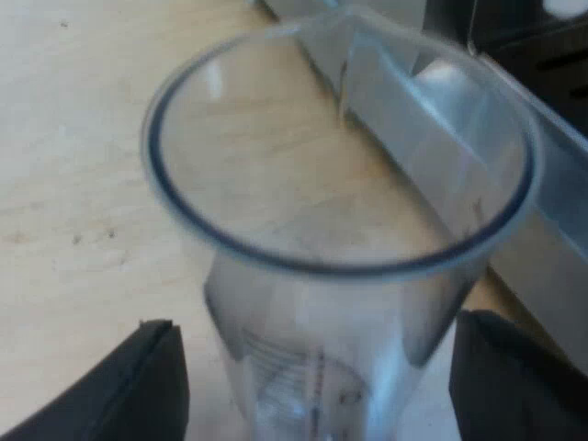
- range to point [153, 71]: 11 inches
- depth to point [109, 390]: 3 inches
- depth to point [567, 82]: 7 inches
